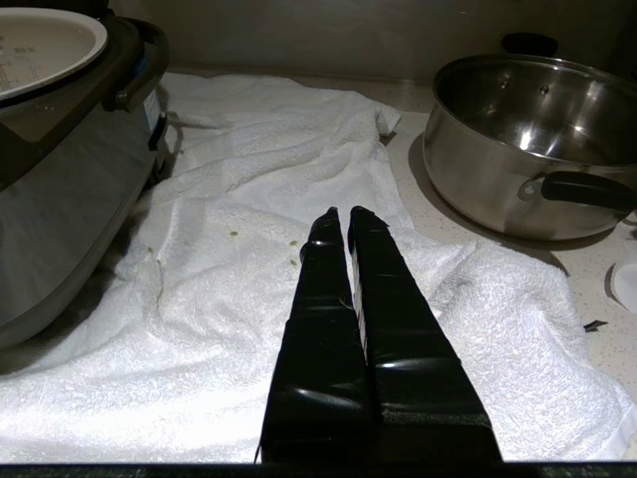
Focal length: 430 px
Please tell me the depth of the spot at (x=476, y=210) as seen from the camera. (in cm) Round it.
46 cm.
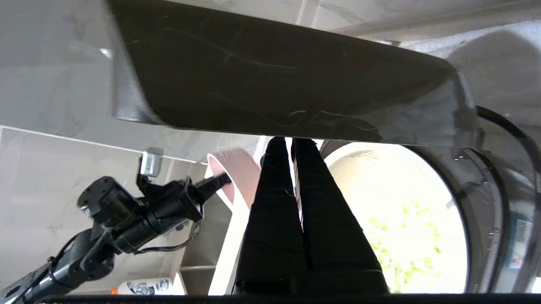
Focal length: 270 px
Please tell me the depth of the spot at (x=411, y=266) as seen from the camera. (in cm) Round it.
38 cm.
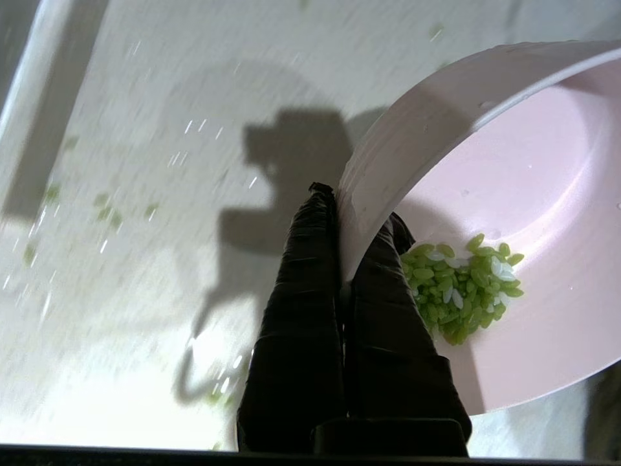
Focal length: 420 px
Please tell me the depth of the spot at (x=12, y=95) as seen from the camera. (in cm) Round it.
28 cm.
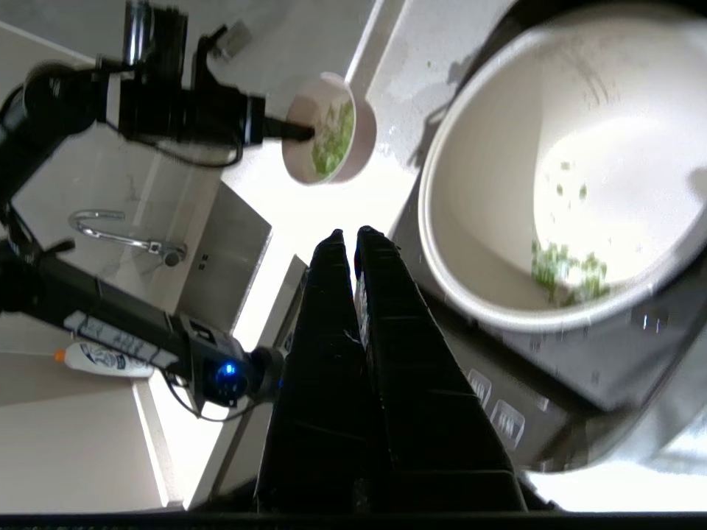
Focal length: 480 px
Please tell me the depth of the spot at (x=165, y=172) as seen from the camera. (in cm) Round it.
132 cm.
